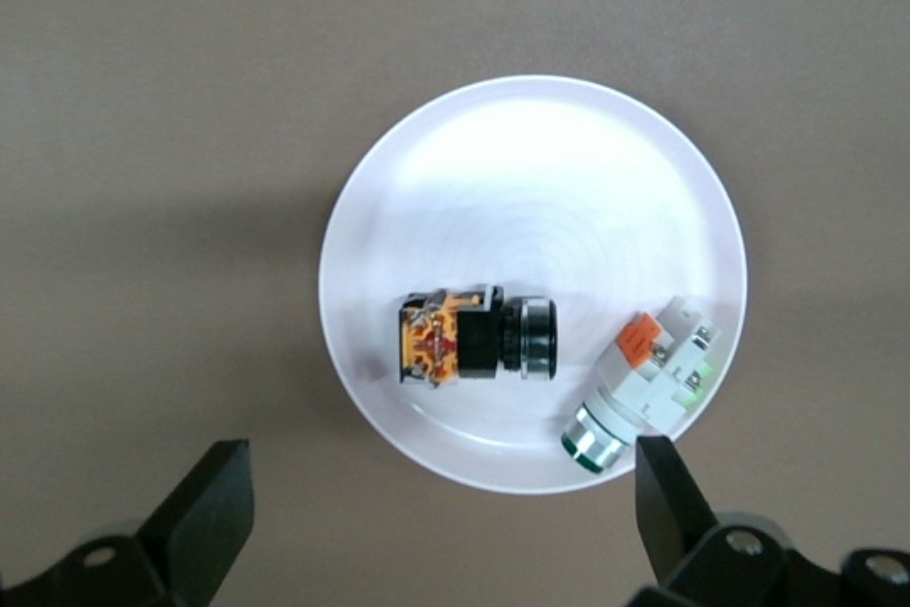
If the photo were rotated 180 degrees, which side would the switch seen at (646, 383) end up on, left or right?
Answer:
left
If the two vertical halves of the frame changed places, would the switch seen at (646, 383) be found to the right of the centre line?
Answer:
no
